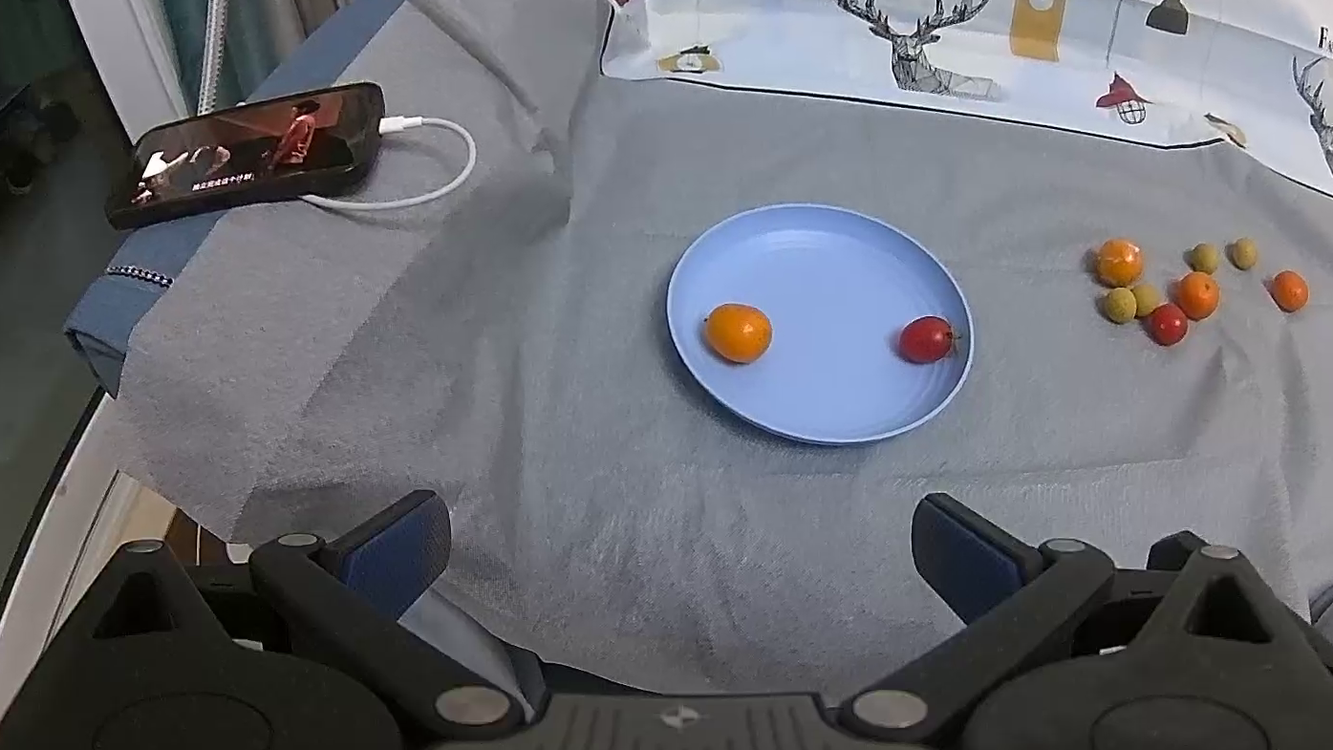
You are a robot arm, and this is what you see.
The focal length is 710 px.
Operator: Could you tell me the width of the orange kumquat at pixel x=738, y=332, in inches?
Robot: 1.6 inches
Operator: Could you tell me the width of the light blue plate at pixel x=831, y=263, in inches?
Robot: 7.4 inches
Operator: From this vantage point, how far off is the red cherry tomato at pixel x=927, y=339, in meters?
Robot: 0.407 meters
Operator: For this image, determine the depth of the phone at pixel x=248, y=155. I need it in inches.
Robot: 11.5 inches
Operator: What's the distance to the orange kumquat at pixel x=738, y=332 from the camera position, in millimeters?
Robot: 404 millimeters
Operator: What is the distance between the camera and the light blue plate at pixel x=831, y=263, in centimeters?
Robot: 46.7 centimeters
